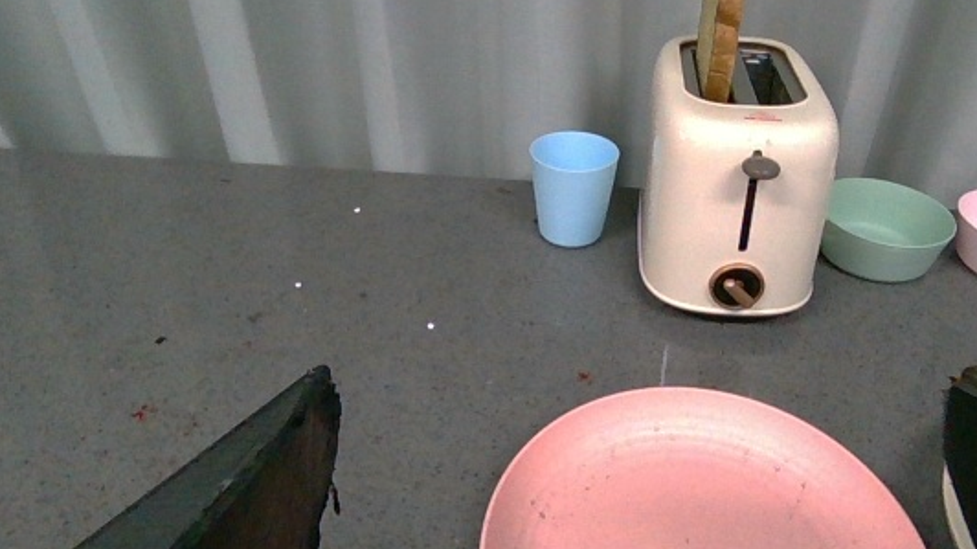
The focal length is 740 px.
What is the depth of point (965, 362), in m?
0.537
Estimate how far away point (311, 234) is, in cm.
66.2
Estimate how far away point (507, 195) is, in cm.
73.8
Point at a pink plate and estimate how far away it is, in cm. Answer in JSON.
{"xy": [673, 527], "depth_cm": 40.9}
